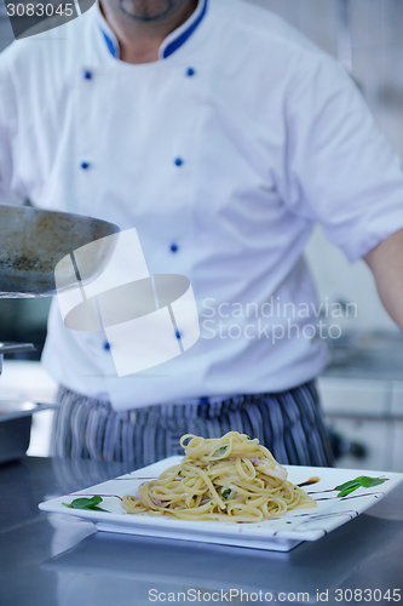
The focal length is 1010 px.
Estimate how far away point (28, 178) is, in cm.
135.1
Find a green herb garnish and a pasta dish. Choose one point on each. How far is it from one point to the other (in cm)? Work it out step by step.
Green herb garnish: at (357, 485), depth ≈ 92.8 cm
Pasta dish: at (222, 482), depth ≈ 94.6 cm
Gap across the image ≈ 12.4 cm
Depth gap = 94.6 − 92.8 = 1.8 cm
Total distance = √(gap across the image² + depth gap²) = √(12.4² + 1.8²) = 12.5 cm
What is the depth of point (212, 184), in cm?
128.2
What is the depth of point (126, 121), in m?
1.288
